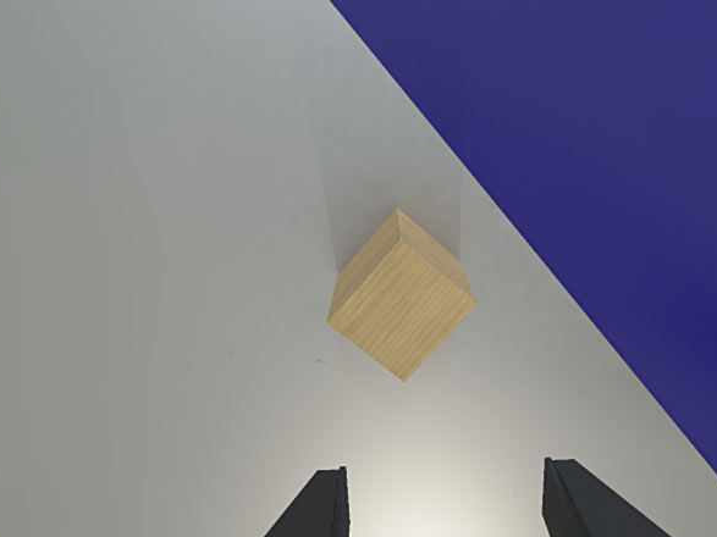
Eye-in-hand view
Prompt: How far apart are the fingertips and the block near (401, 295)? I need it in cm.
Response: Approx. 11.1 cm.

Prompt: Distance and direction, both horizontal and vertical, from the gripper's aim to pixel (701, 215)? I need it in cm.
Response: Right: 13.9 cm and up: 2.3 cm.

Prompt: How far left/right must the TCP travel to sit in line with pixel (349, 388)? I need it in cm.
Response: Left: 3.2 cm.

